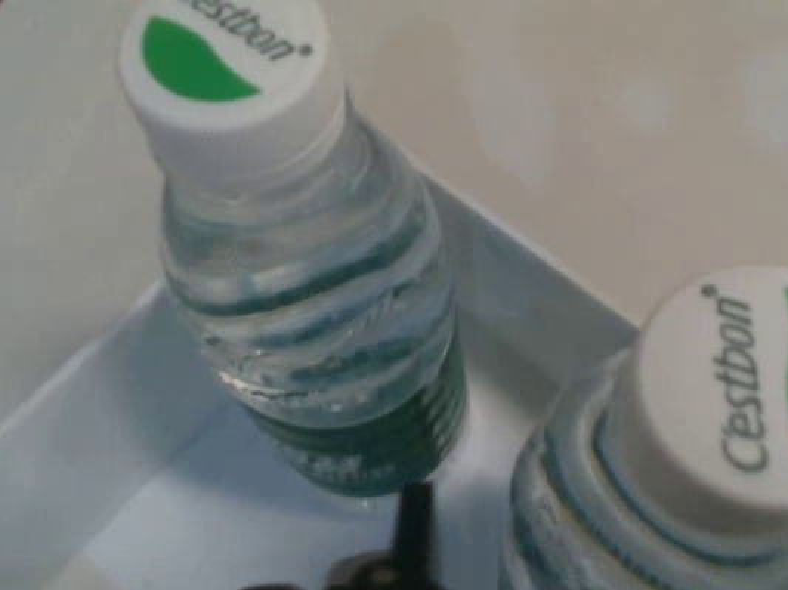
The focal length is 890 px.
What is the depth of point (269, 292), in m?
0.17
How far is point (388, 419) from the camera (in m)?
0.22
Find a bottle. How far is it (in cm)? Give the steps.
Position in the image: (309, 280)
Opposite edges: (165, 269), (433, 210)
Size in pixels = √((433 - 165)² + (269 - 210)²) = 274 px
Physical size ≈ 5.7 cm
Distance = focal length · physical size / size in pixels = 890 · 5.7 / 274 = 18.5 cm
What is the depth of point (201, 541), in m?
0.29
